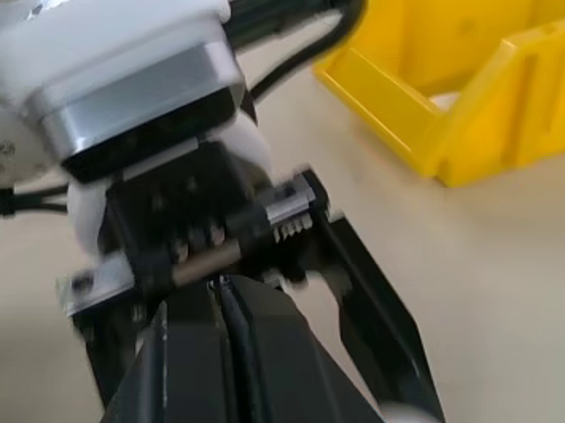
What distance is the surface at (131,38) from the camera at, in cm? Approximately 14.1 cm.
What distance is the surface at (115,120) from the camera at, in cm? Approximately 14.5 cm.
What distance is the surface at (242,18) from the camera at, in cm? Approximately 16.5 cm.
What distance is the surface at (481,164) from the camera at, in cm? Approximately 34.9 cm.
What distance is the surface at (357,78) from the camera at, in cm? Approximately 37.0 cm.
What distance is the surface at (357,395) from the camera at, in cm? Approximately 6.8 cm.
